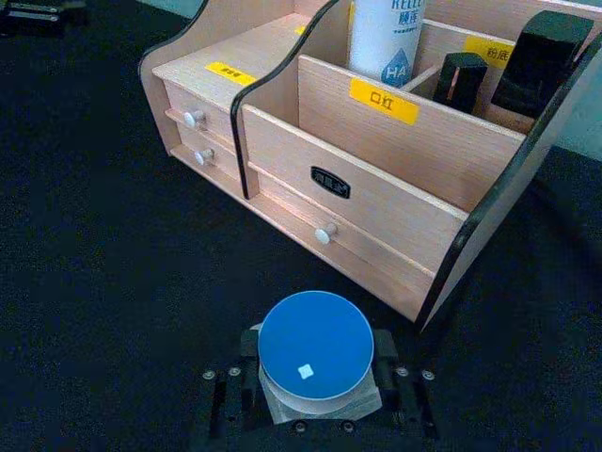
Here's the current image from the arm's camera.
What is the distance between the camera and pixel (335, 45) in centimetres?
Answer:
28.8 centimeters.
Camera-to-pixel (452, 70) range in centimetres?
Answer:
21.4 centimeters.
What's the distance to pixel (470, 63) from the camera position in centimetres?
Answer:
21.1 centimeters.
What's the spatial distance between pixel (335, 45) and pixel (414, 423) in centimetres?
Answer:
26.6 centimeters.
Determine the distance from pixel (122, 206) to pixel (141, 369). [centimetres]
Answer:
14.9 centimeters.
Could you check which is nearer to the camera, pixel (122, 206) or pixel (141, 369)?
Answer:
Pixel (141, 369).
